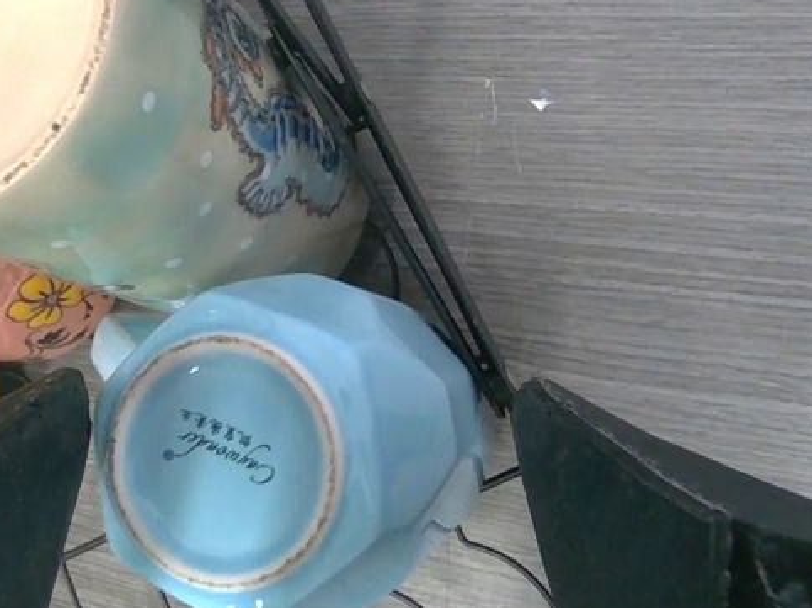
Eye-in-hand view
How much more must the gripper move forward for its fingers to be level with the dish rack at (418, 266)?
[A] 87 millimeters [B] 176 millimeters
-> A
Depth reading at the light blue cup at (288, 440)?
[A] 132 millimeters [B] 30 millimeters [C] 63 millimeters [D] 278 millimeters
-> A
What lateral offset separates the dish rack at (418, 266) from the gripper's fingertips?
[A] left 39 millimeters [B] right 39 millimeters
-> B
